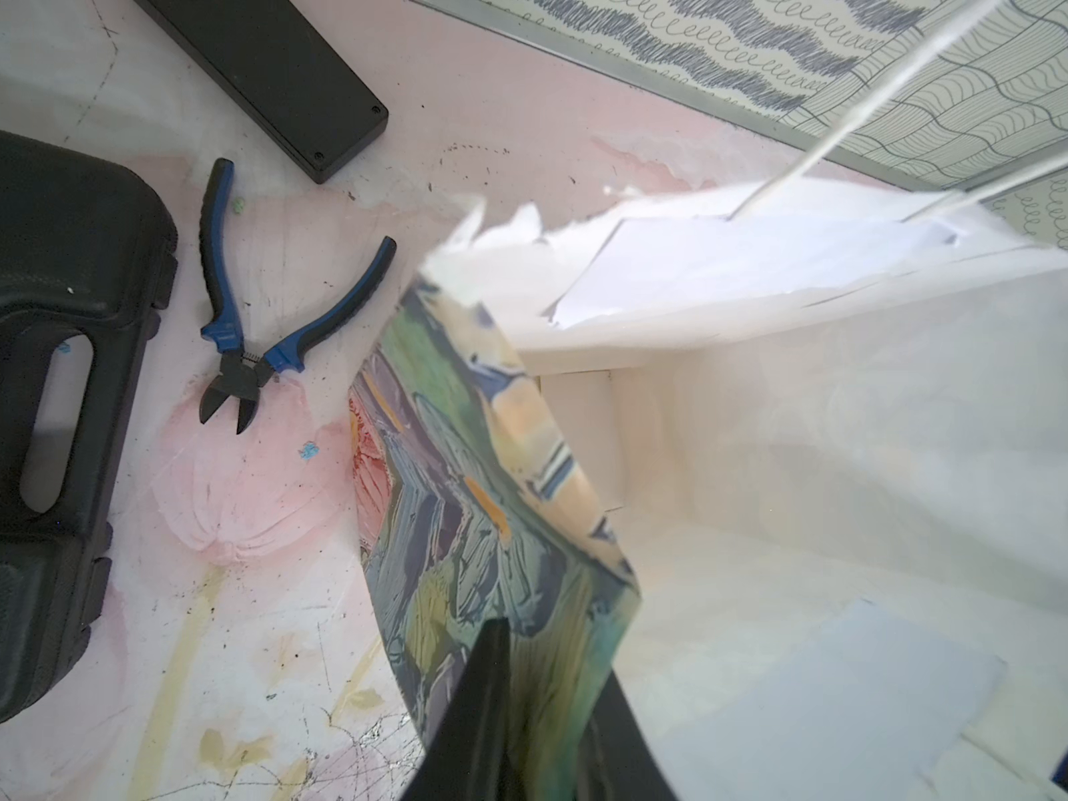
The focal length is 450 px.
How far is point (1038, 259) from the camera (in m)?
0.123
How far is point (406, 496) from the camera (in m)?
0.139
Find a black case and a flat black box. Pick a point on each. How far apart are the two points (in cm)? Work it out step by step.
Black case: pixel (9, 415), depth ≈ 20.7 cm
Flat black box: pixel (280, 77), depth ≈ 28.2 cm
Difference in the image plane ≈ 21.2 cm
Depth difference = 28.2 - 20.7 = 7.5 cm
Total distance = √(difference in the image plane² + depth difference²) = √(21.2² + 7.5²) = 22.5 cm
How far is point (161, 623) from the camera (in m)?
0.246
